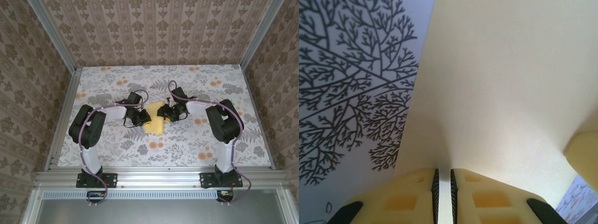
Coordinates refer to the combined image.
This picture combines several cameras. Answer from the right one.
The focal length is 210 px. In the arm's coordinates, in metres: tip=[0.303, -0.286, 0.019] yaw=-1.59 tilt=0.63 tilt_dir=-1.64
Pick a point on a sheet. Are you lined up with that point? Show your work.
Sheet: pixel (509, 67)
Where the gripper would land if lowered vertically: (436, 168)
Error right in the picture ≈ 0.037 m
Error up in the picture ≈ 0.043 m
Picture right, in the arm's axes = (cos(yaw), sin(yaw)) = (cos(-1.59), sin(-1.59)) = (-0.019, -1.000)
Picture up, in the arm's axes = (-sin(yaw), cos(yaw)) = (1.000, -0.019)
Move = error right × picture right + error up × picture up = 0.037 × (-0.019, -1.000) + 0.043 × (1.000, -0.019) = (0.042, -0.038) m
Goal = tip + move = (0.303, -0.286) + (0.042, -0.038) = (0.345, -0.324) m
Length of the move = √(0.042² + (-0.038)²) = 0.057 m
Lined up (within 0.02 m)? 0.057 ≥ 0.02, so no
